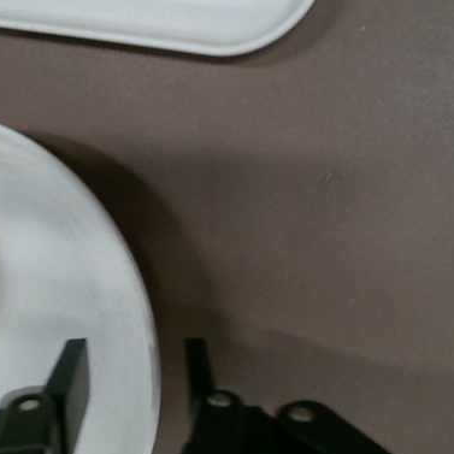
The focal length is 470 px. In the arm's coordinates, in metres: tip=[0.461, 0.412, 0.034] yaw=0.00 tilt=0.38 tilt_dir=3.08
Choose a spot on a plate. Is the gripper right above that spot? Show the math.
Plate: pixel (59, 279)
Going straight down, the gripper lands at: (150, 348)
Gap right in the image ≈ -0.046 m
Gap up in the image ≈ 0.020 m
Image right, in the arm's axes = (cos(yaw), sin(yaw)) = (cos(0.00), sin(0.00)) = (1.000, 0.000)
Image up, in the arm's axes = (-sin(yaw), cos(yaw)) = (0.000, 1.000)
Move = gap right × image right + gap up × image up = -0.046 × (1.000, 0.000) + 0.020 × (0.000, 1.000) = (-0.046, 0.020) m
Target = tip + move = (0.461, 0.412) + (-0.046, 0.020) = (0.415, 0.432) m
Length of the move = √((-0.046)² + 0.020²) = 0.050 m
Lined up (within 0.02 m)? 0.050 ≥ 0.02, so no
